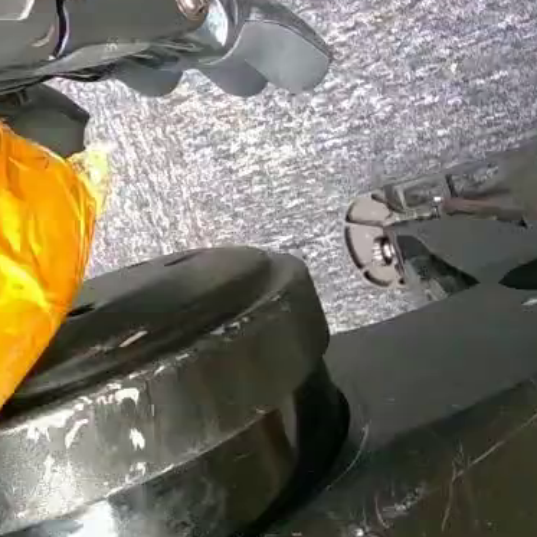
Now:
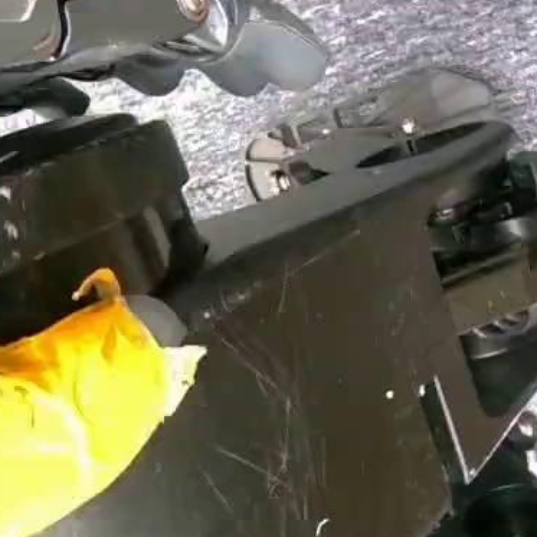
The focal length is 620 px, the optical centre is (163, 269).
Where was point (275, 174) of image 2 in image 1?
[379, 241]
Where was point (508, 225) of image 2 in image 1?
out of view
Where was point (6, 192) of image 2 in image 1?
[133, 393]
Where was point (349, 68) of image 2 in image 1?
[464, 130]
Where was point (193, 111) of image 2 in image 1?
[291, 167]
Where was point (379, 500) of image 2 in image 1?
out of view
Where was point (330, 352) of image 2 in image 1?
out of view
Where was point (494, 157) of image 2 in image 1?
out of view
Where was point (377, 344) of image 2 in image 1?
out of view
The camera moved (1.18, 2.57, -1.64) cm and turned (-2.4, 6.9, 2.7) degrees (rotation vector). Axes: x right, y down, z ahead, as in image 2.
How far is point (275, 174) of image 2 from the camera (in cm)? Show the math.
In image 1: (379, 241)
Lens distortion: small
Corrected for the turn = (379, 241) rotated by (2.4, -6.9, -2.7) degrees = (297, 208)
Disparity in y = 208 - 174 = 34 px
Pixels from centre = 208 - 269 = -61 px
Depth = (focal length * move down - pixels from centre * move ahead) / disparity = (620 * 2.57 - (-61) * (-1.64)) / 34 = (1593.4 - 100.04) / 34 = 1493.36 / 34 = 43.9 cm
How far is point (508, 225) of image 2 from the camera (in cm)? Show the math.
In image 1: out of view, so can't triangulate
Depth: about 16.2 cm
